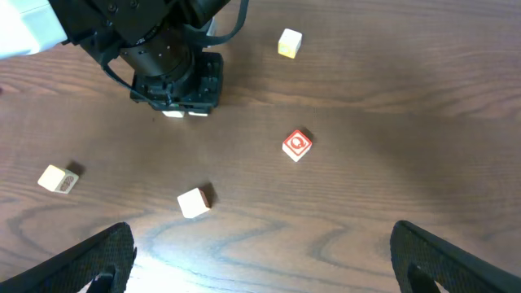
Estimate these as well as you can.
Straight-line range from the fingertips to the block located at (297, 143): 286 millimetres.
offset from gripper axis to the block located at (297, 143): 54 millimetres to the right; 81 millimetres down.
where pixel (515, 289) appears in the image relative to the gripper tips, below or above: Below.
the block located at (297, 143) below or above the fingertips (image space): Above.
